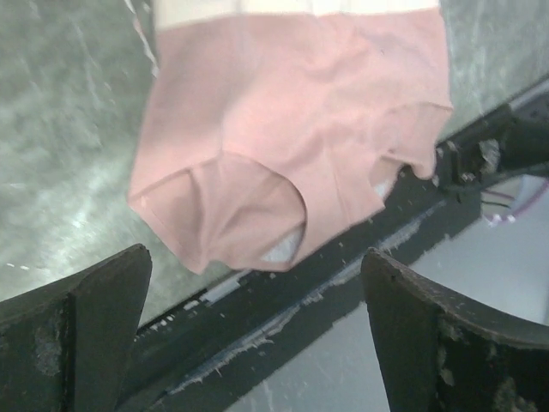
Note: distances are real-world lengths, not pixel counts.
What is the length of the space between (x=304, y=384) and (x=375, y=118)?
27.7cm

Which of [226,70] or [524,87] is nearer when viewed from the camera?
[226,70]

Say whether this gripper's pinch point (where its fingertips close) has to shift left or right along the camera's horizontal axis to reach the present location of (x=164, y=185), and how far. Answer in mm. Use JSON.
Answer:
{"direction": "left", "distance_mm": 68}

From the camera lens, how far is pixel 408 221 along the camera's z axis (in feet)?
1.33

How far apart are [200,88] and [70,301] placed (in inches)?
7.48

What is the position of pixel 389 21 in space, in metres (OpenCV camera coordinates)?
(0.099, -0.159, 0.319)

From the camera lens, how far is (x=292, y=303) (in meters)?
0.35

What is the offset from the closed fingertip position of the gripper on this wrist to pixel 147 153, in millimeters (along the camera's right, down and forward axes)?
(-76, -53, 93)

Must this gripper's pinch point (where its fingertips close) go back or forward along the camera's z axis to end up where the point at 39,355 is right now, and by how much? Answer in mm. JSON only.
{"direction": "back", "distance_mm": 72}

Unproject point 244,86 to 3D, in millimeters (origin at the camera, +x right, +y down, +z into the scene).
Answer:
(-21, -86, 265)

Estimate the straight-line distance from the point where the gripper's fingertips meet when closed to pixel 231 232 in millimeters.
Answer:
146

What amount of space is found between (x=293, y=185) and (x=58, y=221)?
0.17 meters

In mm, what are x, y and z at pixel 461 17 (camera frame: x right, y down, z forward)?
(184, -186, 366)

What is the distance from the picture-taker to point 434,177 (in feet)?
1.35

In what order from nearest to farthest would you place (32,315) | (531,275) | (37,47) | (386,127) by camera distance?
(32,315)
(37,47)
(386,127)
(531,275)

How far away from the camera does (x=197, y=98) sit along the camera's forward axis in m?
0.25

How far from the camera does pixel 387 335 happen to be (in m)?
0.12

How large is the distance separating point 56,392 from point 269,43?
24.7 cm

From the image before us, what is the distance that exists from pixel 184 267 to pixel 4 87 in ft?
0.52

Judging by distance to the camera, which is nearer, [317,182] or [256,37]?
[256,37]

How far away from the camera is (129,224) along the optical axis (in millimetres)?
248

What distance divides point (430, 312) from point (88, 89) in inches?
8.46

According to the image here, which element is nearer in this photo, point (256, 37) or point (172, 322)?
point (256, 37)

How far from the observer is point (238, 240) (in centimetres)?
29.8

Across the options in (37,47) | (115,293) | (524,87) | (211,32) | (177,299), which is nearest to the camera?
(115,293)

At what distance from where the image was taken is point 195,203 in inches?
10.61

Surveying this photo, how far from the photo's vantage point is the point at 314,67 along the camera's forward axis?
290mm
